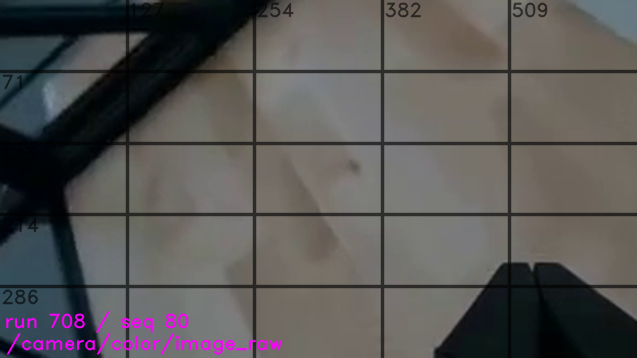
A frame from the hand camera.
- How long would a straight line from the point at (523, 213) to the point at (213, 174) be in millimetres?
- 284 mm
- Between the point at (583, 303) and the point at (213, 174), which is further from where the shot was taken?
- the point at (213, 174)
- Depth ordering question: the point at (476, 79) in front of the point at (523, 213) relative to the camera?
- nope
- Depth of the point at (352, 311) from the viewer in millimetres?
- 457 mm
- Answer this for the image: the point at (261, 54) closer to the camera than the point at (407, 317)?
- nope
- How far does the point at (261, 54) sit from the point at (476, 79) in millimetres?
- 231 mm
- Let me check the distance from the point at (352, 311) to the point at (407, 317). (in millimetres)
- 42 mm
